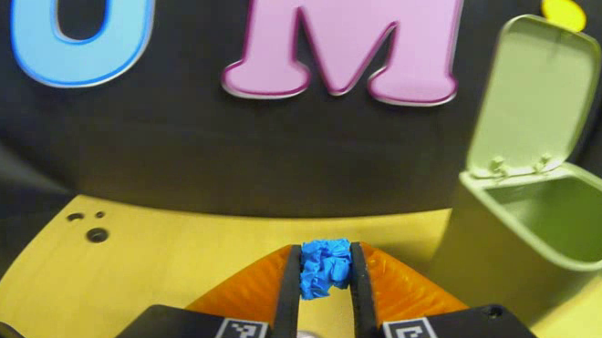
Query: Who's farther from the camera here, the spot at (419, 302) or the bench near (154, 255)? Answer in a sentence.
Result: The bench near (154, 255) is the more distant one.
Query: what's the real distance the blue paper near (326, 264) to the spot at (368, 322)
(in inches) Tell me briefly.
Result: Looks like 2 inches.
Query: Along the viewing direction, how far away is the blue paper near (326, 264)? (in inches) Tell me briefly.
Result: About 5 inches.
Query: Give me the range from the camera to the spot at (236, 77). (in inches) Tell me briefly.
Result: Around 15 inches.
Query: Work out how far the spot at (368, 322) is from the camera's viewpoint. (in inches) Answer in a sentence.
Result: The camera is 3 inches from the spot at (368, 322).
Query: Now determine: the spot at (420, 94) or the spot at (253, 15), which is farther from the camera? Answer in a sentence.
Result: I think the spot at (420, 94).
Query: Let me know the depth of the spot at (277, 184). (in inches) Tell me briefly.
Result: Roughly 20 inches from the viewpoint.
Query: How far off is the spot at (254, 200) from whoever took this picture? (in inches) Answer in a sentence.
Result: I'd estimate 21 inches.
